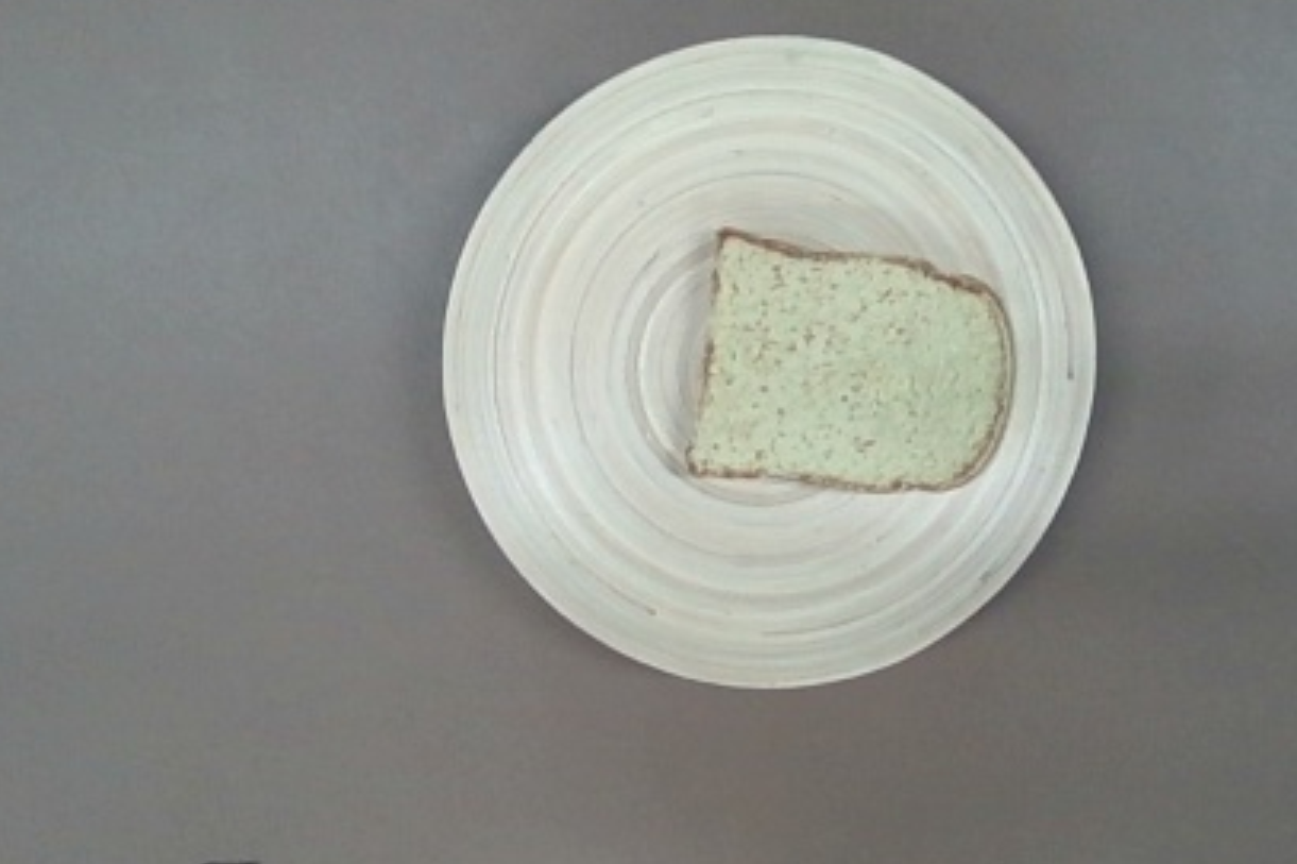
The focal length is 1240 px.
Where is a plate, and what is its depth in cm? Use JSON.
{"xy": [807, 141], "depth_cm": 56.9}
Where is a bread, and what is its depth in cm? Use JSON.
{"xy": [858, 368], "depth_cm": 57.8}
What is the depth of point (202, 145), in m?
0.600
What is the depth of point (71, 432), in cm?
62.5
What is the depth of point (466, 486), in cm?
58.3
